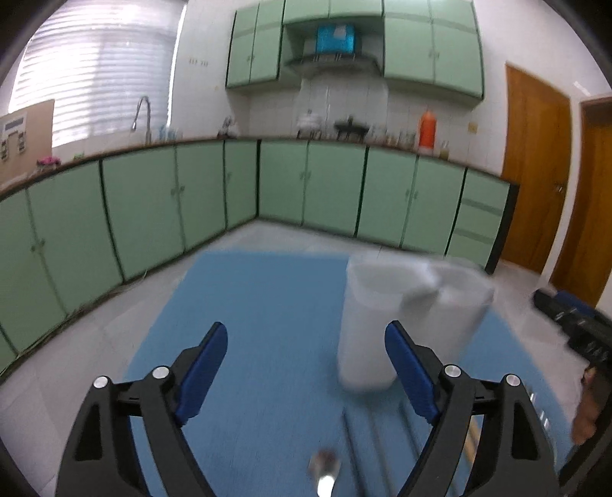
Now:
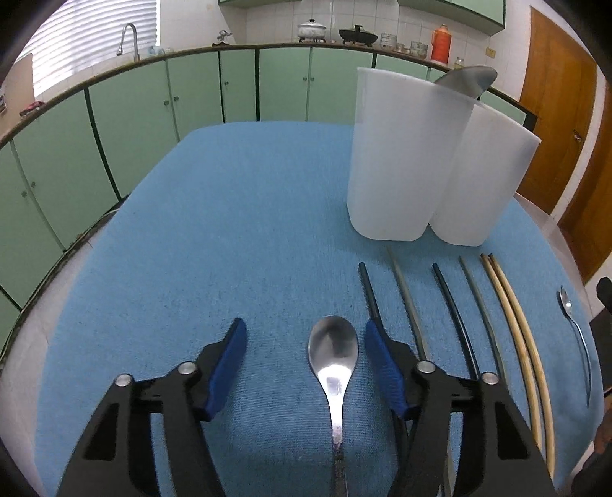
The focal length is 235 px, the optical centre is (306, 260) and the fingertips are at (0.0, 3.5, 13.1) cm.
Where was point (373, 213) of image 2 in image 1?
[354, 372]
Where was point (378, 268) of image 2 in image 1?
[358, 413]
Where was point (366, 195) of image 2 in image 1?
[349, 361]
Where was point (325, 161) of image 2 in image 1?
[320, 308]
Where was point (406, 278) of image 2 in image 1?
[379, 421]
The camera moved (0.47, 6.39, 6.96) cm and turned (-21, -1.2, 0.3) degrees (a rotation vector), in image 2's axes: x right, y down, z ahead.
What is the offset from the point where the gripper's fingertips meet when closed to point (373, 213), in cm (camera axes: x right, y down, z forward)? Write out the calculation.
Same point in image 1: (354, 372)
Lens distortion: too large to triangulate
Depth by eye ≈ 15.9 cm
Right of the camera ≈ 4.7 cm
Down from the camera ≈ -3.3 cm
Offset = (right, down, depth) − fingertips = (4.7, -3.3, 15.9) − (0.0, 3.5, 13.1) = (4.7, -6.8, 2.8) cm
Would the fingertips close on that exact spot? no
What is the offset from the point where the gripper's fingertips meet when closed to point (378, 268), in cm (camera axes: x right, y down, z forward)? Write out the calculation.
Same point in image 1: (358, 413)
Lens distortion: too large to triangulate
Depth by eye ≈ 15.4 cm
Right of the camera ≈ 4.9 cm
Down from the camera ≈ 0.5 cm
Offset = (right, down, depth) − fingertips = (4.9, 0.5, 15.4) − (0.0, 3.5, 13.1) = (4.9, -3.0, 2.3) cm
Would the fingertips close on that exact spot? no
